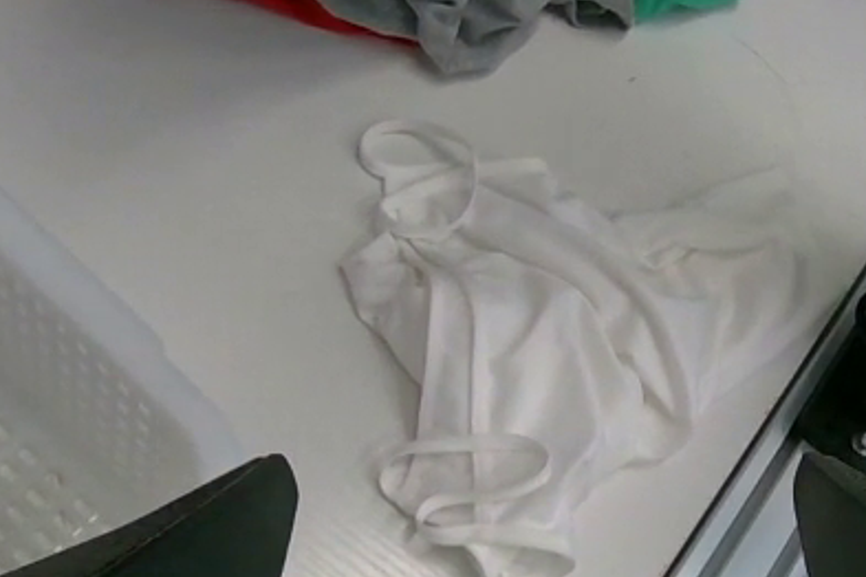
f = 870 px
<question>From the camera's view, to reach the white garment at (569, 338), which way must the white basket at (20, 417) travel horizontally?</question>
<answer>Right</answer>
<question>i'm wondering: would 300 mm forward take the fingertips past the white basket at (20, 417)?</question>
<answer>Yes</answer>
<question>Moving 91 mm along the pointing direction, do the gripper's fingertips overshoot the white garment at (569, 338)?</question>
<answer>No</answer>
